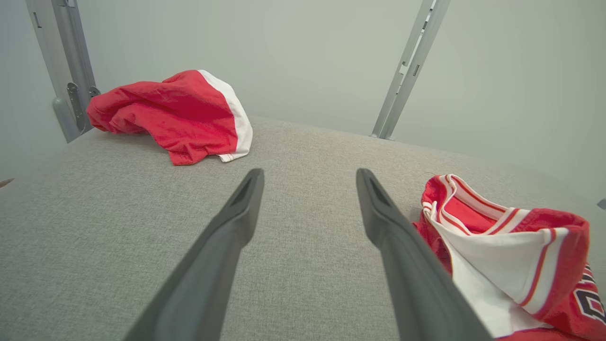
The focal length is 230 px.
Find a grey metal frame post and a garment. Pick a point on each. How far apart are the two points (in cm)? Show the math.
Grey metal frame post: at (396, 98), depth ~ 79.2 cm
Garment: at (186, 109), depth ~ 32.8 cm
Difference in the image plane ~ 51.1 cm
Depth difference = 79.2 - 32.8 = 46.4 cm
Straight-line distance = sqrt(difference in the image plane**2 + depth difference**2) = sqrt(51.1**2 + 46.4**2) = 69.0 cm
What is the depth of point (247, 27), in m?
0.66
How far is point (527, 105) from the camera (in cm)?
78.9
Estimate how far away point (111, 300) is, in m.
0.17
